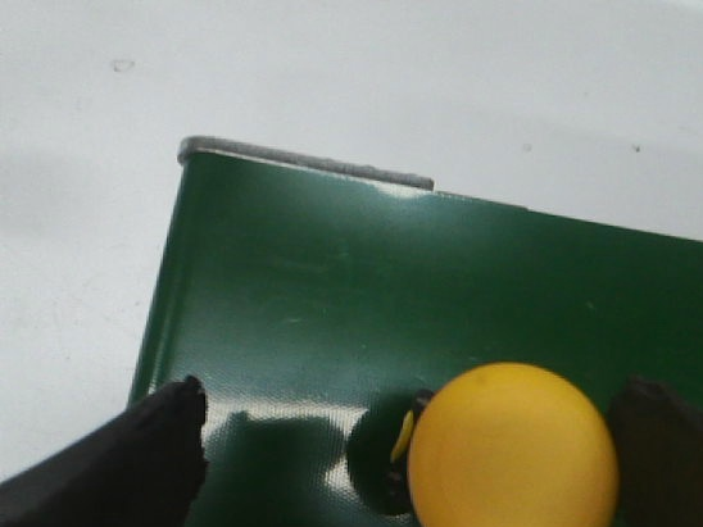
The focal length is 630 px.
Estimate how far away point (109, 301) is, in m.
0.250
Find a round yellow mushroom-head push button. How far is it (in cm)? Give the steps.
Position in the image: (515, 471)
Edge pixels: (408, 474), (617, 474)
Apparent size = 617 − 408 = 209 px
Physical size ≈ 3.8 cm
Distance = focal length × physical size / apparent size = 630 × 3.8 / 209 = 11.5 cm
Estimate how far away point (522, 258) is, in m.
0.206
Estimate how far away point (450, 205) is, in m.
0.207
